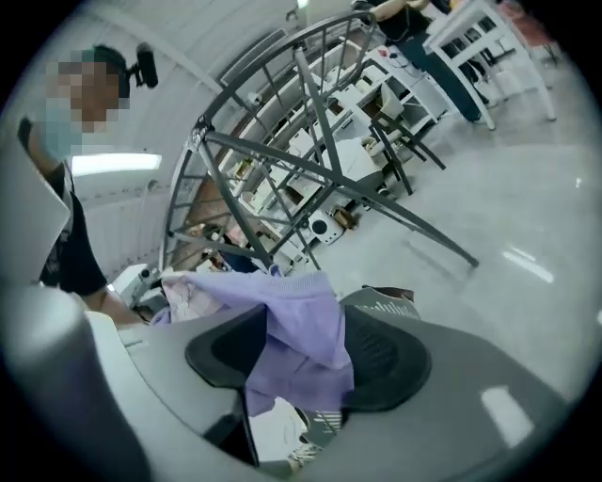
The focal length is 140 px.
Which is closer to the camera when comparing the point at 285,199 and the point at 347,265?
the point at 347,265

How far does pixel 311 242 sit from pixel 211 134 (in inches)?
78.70

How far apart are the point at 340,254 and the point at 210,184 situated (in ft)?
9.309

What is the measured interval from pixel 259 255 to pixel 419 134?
110.72 inches

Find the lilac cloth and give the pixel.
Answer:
(306,319)

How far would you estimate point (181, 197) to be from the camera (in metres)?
2.540

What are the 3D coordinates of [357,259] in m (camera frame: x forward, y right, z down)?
(1.018, 0.405, 0.168)

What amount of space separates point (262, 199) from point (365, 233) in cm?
143.1

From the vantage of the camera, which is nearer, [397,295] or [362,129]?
[397,295]

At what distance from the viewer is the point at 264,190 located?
187.0cm

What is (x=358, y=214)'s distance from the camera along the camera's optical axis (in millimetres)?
1609

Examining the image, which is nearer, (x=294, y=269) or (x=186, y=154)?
(x=186, y=154)

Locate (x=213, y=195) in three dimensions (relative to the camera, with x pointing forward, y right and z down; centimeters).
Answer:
(257.5, -183.1, -85.0)

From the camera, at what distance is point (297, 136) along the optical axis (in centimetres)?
160.4

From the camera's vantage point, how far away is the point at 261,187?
1.857 meters

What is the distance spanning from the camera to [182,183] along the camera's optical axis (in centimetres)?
240.6

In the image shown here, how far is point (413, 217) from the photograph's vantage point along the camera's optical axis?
0.287 meters

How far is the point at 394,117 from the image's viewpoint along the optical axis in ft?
2.273
